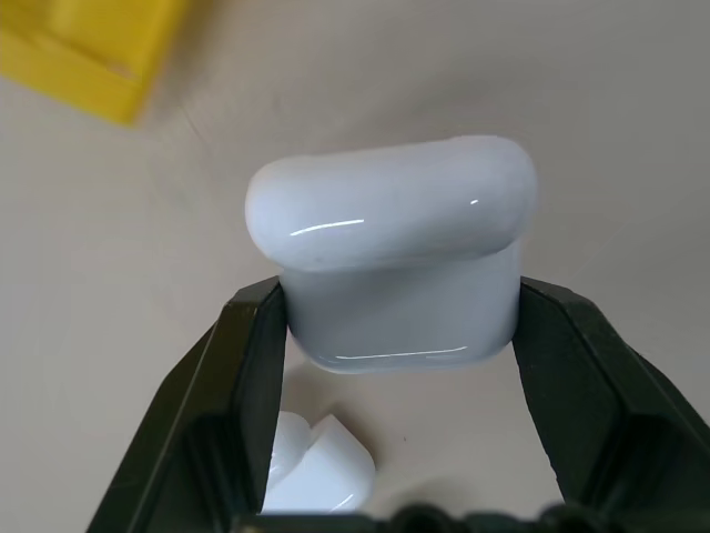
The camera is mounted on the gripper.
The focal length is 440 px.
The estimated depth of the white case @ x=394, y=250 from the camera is 0.074 m.
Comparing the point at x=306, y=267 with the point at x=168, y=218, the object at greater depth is the point at x=168, y=218.
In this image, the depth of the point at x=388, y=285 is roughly 0.085 m.
